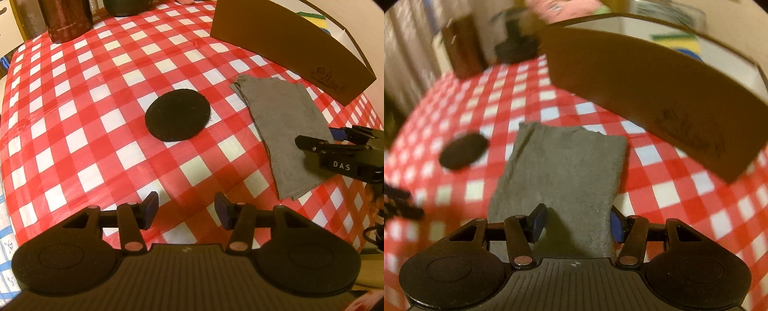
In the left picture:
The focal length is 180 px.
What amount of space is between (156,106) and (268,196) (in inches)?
6.89

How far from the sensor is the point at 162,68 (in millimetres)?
249

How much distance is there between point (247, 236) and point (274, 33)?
31.4cm

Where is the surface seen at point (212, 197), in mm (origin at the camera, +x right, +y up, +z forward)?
(29, -48, 190)

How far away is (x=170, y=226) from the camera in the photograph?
0.173 meters

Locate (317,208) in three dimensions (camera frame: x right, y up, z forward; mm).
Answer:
(184, -79, 193)

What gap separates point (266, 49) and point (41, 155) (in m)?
0.399

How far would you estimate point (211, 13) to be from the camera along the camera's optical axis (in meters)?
0.332

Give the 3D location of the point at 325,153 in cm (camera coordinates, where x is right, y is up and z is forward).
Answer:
(15.3, -0.1, 15.4)

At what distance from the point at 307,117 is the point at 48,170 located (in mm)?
381

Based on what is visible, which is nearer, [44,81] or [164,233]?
[164,233]

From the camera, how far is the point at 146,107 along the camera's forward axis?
221 millimetres

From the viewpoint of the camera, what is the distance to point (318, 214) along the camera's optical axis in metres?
0.190

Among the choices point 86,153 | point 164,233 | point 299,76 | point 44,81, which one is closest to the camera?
point 164,233

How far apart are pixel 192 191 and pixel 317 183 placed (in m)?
0.182

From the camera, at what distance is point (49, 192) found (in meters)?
0.165

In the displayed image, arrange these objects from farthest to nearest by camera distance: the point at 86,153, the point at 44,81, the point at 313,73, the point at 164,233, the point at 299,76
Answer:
1. the point at 299,76
2. the point at 313,73
3. the point at 44,81
4. the point at 86,153
5. the point at 164,233

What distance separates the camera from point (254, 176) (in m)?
0.203

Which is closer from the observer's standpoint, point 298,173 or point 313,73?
point 298,173

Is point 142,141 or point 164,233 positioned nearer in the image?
point 164,233

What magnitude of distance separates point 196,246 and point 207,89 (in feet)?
0.733

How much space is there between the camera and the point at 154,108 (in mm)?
211

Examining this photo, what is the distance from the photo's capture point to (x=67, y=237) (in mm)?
56
